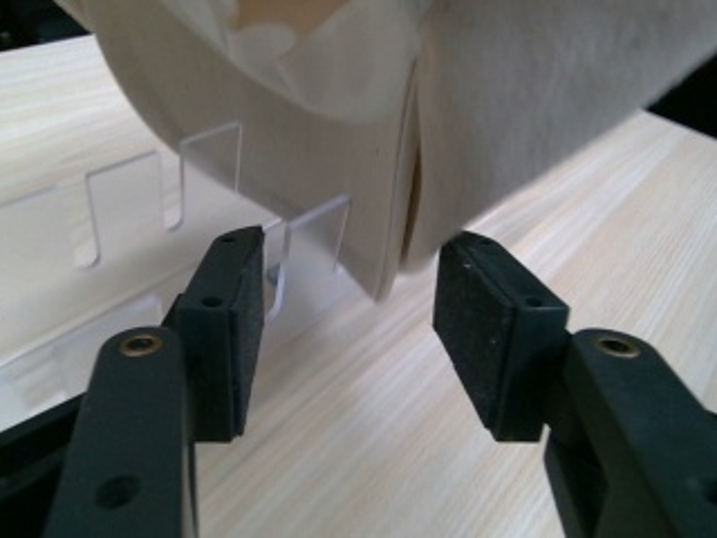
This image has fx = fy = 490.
[request] Estimate how far from the lens point (281,465) is. In mm, please. Roughly is fine.
[reply] About 173 millimetres
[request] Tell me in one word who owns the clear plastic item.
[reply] Unknown
[request] I want to know how far point (671,216) is from the camera. In mm, please. Roughly is fine.
[reply] About 326 millimetres
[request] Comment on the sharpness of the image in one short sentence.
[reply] The image is somewhat soft and grainy.
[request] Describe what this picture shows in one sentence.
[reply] Two black gripper fingers are open around the lower edge of a pale beige object, with a clear plastic slotted piece to the left and a light wood-grain surface below.
